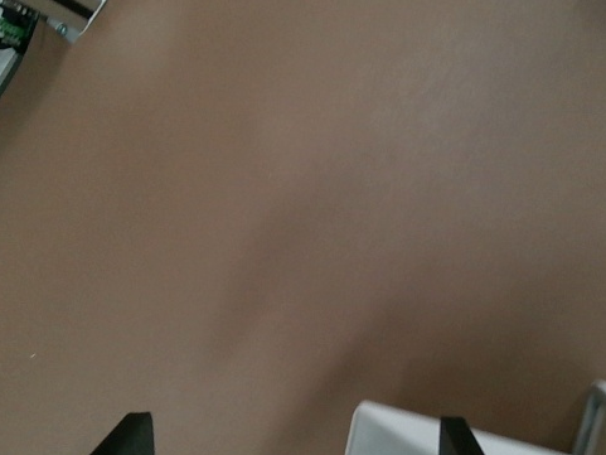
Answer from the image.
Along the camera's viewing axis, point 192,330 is 47.9 cm out.
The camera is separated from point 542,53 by 39.1 cm.
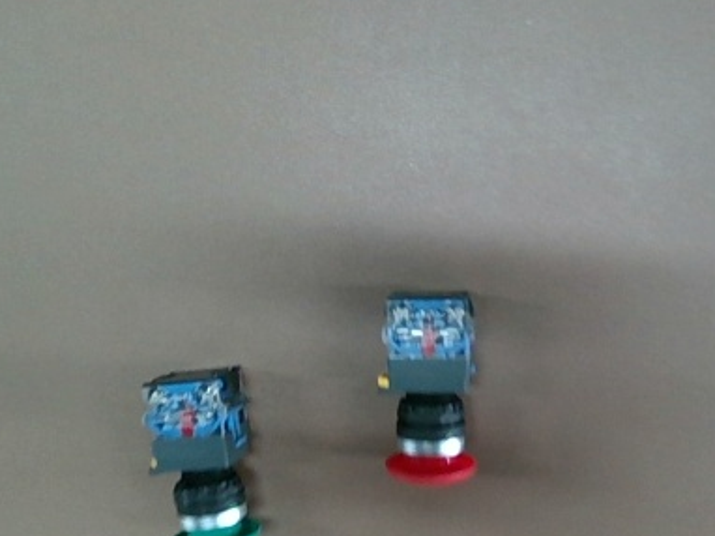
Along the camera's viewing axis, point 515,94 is 30.0 cm out.
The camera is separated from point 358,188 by 31.5 cm.
